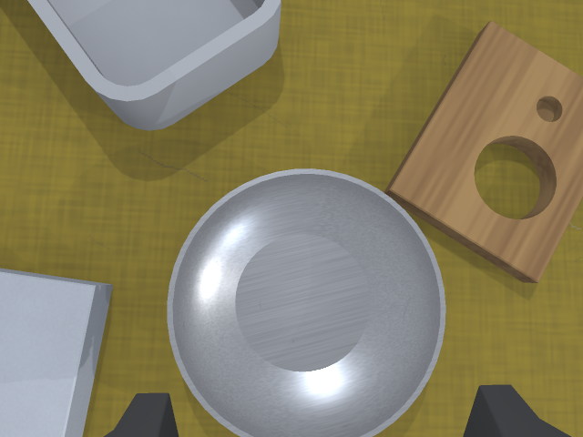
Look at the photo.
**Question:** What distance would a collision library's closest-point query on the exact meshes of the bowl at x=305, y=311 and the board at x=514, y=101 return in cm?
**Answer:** 1 cm

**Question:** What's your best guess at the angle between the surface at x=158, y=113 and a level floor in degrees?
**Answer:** 90 degrees

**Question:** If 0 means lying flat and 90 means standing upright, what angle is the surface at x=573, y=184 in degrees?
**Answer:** 0 degrees

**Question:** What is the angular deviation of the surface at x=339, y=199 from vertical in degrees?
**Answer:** 44 degrees

